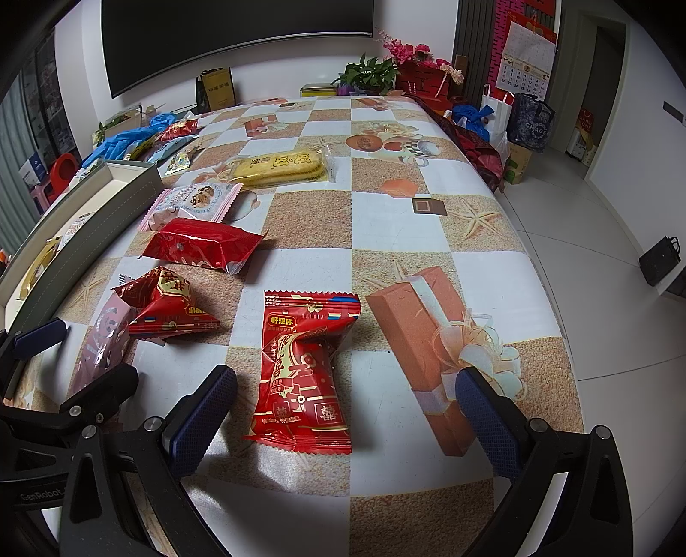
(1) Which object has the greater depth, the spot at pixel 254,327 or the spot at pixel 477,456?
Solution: The spot at pixel 254,327.
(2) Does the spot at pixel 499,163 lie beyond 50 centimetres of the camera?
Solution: Yes.
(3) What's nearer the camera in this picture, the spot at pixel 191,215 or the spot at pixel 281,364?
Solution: The spot at pixel 281,364.
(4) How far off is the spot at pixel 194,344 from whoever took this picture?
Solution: 12.0 centimetres.
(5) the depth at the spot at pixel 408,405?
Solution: 10.5 centimetres.
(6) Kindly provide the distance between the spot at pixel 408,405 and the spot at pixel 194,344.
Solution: 11.0 centimetres.
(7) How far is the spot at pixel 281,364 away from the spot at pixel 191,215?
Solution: 13.2 centimetres.
